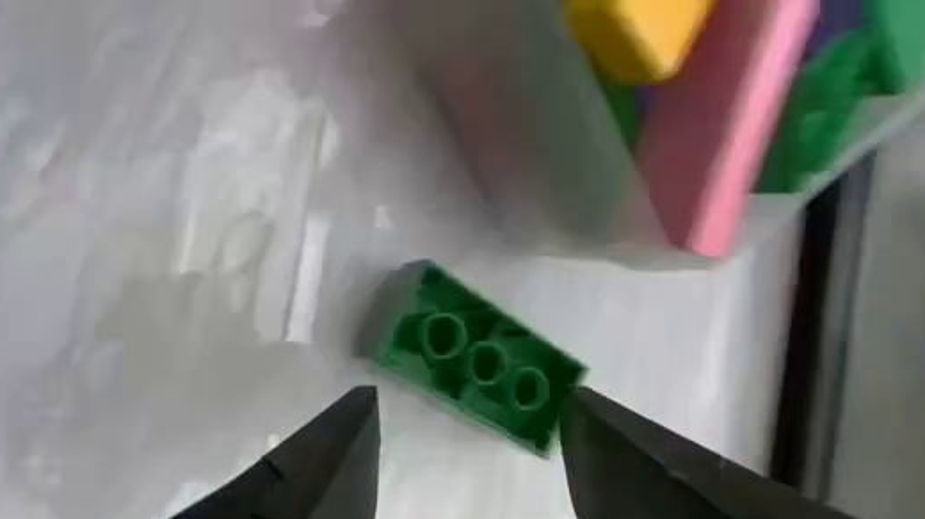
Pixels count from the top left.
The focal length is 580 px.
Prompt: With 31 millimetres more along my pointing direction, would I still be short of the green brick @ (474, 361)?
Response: Yes

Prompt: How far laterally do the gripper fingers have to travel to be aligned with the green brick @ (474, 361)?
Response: 9 millimetres right

